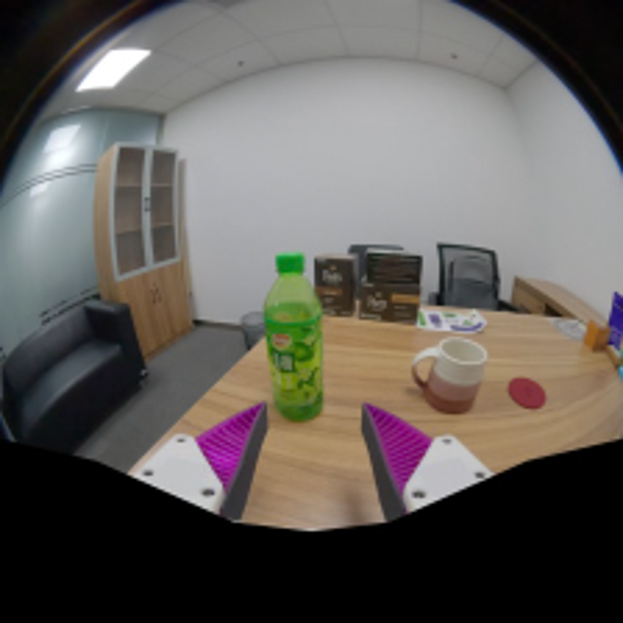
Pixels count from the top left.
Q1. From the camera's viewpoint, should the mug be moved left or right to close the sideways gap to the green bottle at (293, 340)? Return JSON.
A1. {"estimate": "left"}

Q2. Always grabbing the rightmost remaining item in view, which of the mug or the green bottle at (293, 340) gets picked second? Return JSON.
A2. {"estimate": "the green bottle"}

